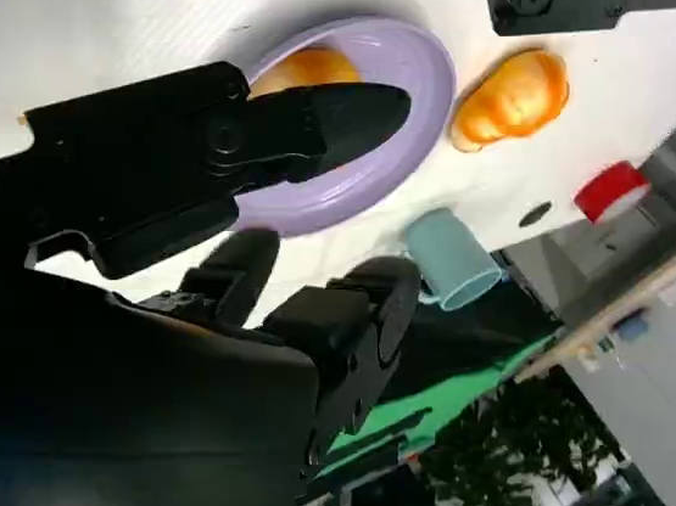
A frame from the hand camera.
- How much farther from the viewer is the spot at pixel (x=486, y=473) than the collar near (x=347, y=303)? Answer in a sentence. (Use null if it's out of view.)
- null
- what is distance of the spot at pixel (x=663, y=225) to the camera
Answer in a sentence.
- From the lens, the spot at pixel (x=663, y=225) is about 53.7 in away.
